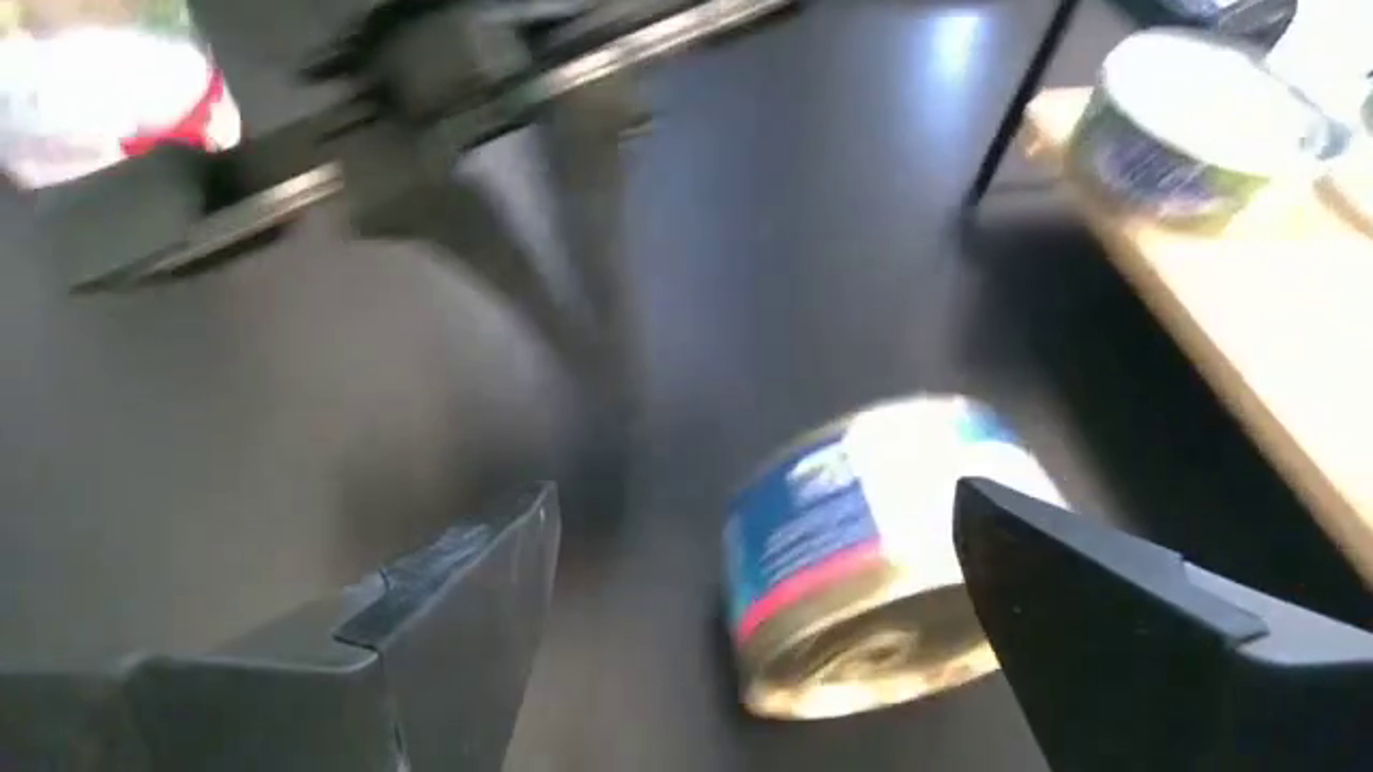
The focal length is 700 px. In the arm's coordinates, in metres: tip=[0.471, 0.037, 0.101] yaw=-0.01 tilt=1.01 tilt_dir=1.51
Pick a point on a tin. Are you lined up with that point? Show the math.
Tin: at (880, 569)
Spot straight below the gripper: (726, 629)
Offset right in the picture ~ 0.028 m
Offset up in the picture ~ 0.003 m
Picture right, in the arm's axes = (cos(yaw), sin(yaw)) = (cos(-0.01), sin(-0.01)) = (1.000, -0.010)
Picture up, in the arm's axes = (-sin(yaw), cos(yaw)) = (0.010, 1.000)
Move = offset right * picture right + offset up * picture up = 0.028 * (1.000, -0.010) + 0.003 * (0.010, 1.000) = (0.028, 0.003) m
Goal = tip + move = (0.471, 0.037) + (0.028, 0.003) = (0.499, 0.040) m
Length of the move = sqrt(0.028**2 + 0.003**2) = 0.028 m
Lined up (within 0.02 m)? 0.028 >= 0.02, so no
